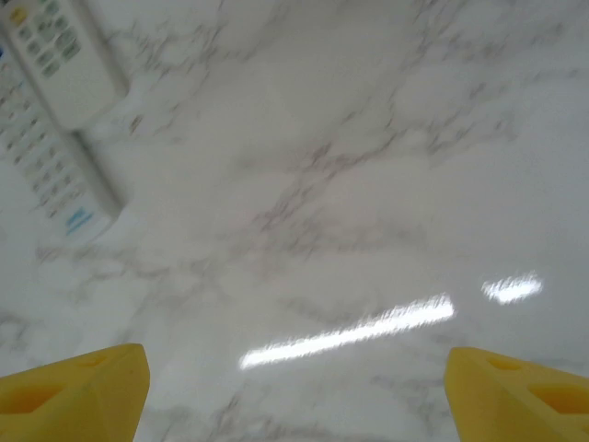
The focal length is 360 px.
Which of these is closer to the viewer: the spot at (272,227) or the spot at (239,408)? spot at (272,227)
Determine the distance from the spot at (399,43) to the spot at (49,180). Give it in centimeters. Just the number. 25.3
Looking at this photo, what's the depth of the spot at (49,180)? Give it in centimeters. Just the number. 26.0
